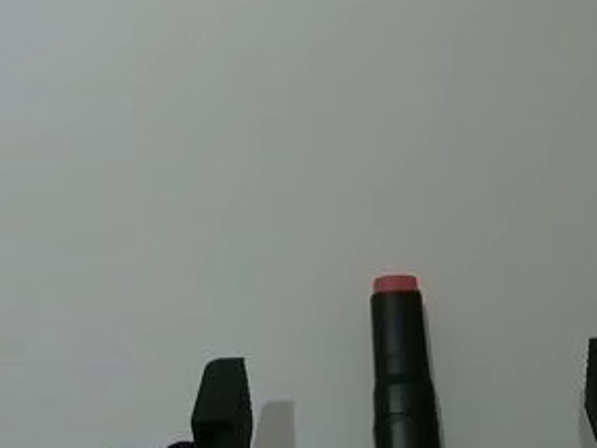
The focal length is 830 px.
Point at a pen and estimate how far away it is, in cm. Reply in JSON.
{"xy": [400, 404], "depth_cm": 20.9}
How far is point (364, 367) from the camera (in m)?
0.23
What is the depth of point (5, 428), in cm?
21.9
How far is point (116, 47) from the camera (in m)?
0.29
